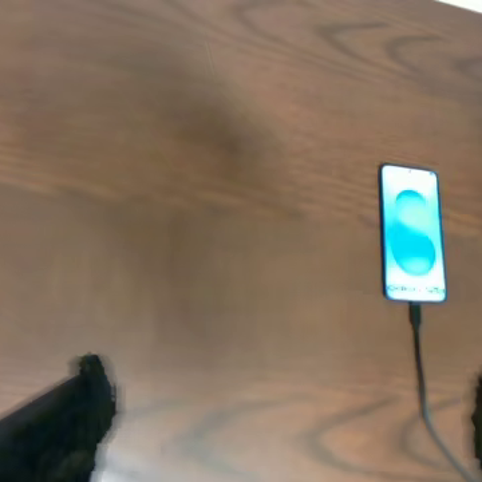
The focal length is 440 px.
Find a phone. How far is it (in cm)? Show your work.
Pixel: (410, 198)
Opposite edges: (408, 167), (415, 300)
Apparent span = √((415 - 408)² + (300 - 167)²) = 133 px
Actual span ≈ 15.6 cm
Depth = focal length × actual span / apparent span = 440 × 15.6 / 133 = 51.6 cm
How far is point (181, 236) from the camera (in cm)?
42.6
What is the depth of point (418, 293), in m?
0.480
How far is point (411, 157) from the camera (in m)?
0.533
